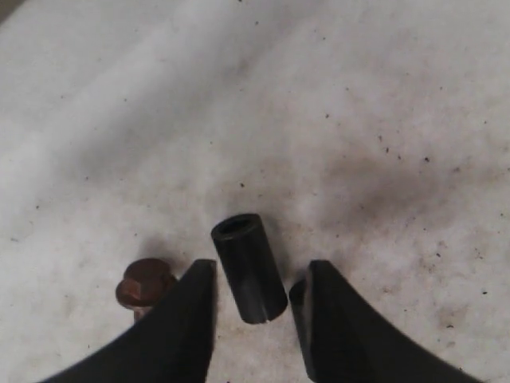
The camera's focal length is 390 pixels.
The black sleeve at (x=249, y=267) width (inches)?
0.7 in.

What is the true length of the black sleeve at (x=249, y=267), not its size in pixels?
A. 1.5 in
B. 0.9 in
A

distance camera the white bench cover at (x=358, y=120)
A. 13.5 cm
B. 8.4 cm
A

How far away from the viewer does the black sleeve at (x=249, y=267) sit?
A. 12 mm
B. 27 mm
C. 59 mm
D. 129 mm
D

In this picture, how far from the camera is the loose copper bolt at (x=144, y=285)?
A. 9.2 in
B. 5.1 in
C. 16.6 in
B

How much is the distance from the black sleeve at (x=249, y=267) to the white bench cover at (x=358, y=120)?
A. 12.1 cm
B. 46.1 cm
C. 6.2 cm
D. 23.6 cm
C

